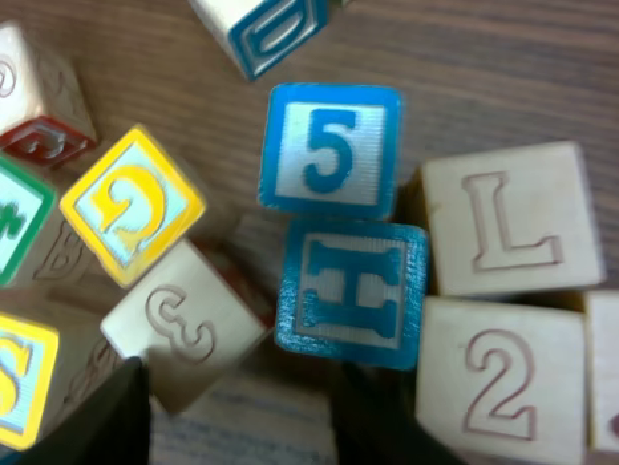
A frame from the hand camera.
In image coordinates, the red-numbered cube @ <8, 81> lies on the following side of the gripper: left.
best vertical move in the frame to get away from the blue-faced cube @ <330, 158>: down
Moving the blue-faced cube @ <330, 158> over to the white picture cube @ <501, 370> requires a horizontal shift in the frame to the right.
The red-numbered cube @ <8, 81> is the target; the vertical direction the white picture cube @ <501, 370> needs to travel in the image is up.
